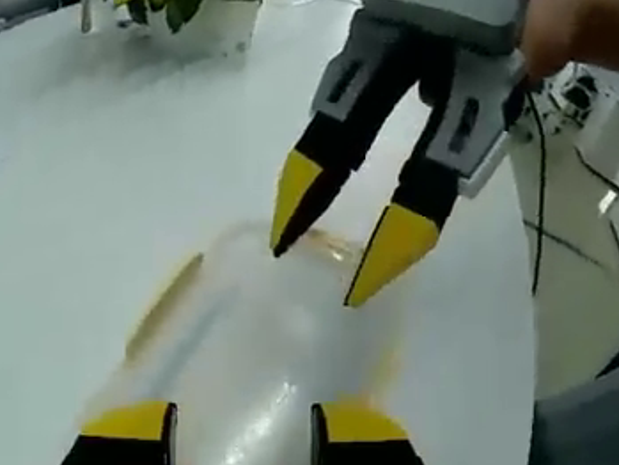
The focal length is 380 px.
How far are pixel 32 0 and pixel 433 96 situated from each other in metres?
2.458

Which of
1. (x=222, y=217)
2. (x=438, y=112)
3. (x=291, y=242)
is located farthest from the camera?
(x=222, y=217)

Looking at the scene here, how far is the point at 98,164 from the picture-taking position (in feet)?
1.081

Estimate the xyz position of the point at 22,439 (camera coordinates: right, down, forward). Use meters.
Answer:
(-0.165, 0.127, 0.150)

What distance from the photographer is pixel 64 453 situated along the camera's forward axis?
0.508 feet

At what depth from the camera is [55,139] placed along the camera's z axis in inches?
13.64

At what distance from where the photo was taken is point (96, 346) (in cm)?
20.8

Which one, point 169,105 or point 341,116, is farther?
point 169,105

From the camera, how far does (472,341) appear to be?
10.82 inches

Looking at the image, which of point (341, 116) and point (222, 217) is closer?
point (341, 116)

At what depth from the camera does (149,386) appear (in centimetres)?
20.1

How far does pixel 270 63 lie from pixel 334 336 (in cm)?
48.9

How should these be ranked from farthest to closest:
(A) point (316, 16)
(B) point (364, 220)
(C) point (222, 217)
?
(A) point (316, 16)
(B) point (364, 220)
(C) point (222, 217)

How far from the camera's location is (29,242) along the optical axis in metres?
0.248

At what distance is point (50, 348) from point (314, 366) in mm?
178

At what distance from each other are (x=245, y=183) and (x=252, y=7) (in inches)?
13.24

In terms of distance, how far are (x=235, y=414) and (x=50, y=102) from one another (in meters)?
0.466

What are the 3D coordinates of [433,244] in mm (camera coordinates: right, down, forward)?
(48, 4, 140)

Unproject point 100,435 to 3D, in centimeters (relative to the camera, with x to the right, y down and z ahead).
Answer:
(-5.2, 5.3, 7.6)

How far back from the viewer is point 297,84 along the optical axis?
0.537 metres

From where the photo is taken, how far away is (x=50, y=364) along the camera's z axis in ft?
0.620

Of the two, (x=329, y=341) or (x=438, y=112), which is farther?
(x=329, y=341)

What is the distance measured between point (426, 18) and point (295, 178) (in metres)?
0.095
